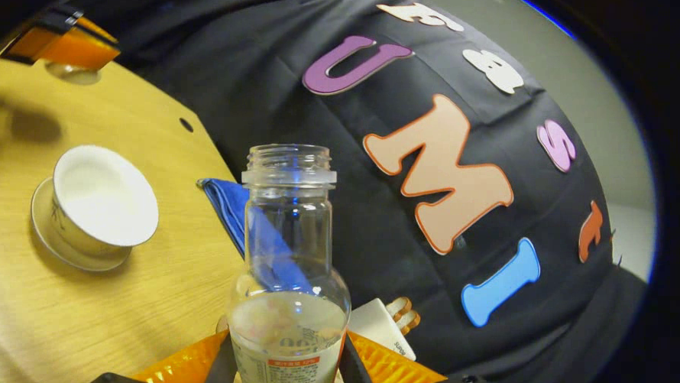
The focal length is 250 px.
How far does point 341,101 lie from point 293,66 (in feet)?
0.709

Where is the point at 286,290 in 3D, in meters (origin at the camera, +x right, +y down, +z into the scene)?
(-0.020, 0.044, 0.087)

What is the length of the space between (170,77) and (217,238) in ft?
2.794

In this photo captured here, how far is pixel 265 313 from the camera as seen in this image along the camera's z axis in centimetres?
8.2

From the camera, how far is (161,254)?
0.209 metres

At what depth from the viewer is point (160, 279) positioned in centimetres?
17.7

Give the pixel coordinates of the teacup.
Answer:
(100, 198)

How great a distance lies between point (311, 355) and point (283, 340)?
0.047ft

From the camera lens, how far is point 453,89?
0.653 metres

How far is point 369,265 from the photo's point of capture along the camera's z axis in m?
0.574

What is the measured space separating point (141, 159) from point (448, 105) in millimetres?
753

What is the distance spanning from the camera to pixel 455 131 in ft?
2.022

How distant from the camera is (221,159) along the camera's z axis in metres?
0.660

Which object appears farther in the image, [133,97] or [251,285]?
[133,97]

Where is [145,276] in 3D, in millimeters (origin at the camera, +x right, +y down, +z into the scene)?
(-179, 85, 162)

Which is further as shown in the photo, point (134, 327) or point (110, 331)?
point (134, 327)

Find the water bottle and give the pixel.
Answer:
[289, 282]

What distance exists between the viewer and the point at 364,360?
0.090 m

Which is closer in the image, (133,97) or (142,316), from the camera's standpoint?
(142,316)
